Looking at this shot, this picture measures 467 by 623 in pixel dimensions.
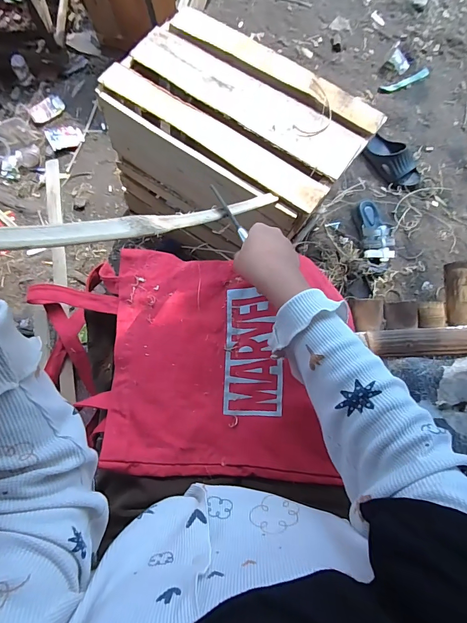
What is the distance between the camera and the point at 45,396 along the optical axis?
0.28 m

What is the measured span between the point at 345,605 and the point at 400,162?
129.9cm

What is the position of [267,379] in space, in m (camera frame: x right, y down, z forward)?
(0.044, 0.091, 0.458)

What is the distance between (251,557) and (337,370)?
7.21 inches

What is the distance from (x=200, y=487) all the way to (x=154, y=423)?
91 millimetres

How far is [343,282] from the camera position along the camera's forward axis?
3.553 feet

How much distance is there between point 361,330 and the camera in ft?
1.91

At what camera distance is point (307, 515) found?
358 mm

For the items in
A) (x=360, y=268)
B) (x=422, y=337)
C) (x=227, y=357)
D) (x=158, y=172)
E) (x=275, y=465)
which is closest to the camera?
(x=275, y=465)

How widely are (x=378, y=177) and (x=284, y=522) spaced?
3.816 feet

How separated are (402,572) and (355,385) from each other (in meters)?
0.14

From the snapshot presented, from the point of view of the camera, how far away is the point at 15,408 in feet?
0.81

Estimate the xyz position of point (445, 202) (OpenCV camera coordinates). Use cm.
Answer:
(70.7, -35.9, 124.2)

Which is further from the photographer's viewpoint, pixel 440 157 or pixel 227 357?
pixel 440 157

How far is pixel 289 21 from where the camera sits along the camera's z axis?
53.03 inches

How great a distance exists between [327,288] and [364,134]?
0.40 meters

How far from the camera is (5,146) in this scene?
1103 mm

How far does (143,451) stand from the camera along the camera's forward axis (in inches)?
15.64

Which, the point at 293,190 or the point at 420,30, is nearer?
the point at 293,190

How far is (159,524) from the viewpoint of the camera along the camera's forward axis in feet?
1.09

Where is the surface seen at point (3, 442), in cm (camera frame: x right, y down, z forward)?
(-17.2, 9.8, 24.5)

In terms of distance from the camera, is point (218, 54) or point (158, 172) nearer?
point (218, 54)

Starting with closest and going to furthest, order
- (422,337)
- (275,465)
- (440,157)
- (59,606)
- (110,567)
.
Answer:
(59,606) → (110,567) → (275,465) → (422,337) → (440,157)
